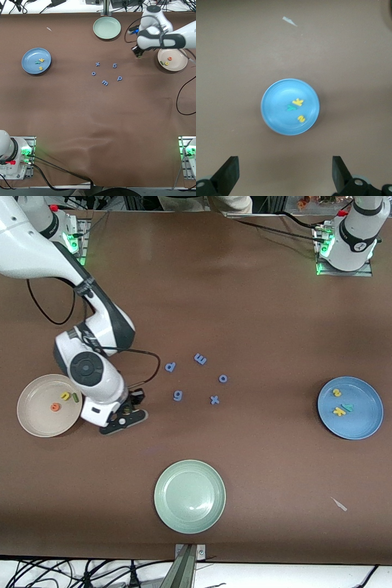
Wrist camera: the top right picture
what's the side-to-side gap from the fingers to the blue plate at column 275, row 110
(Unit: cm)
Estimate: 6.4 centimetres left.
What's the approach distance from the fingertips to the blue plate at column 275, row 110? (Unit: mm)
About 393 millimetres along the axis.
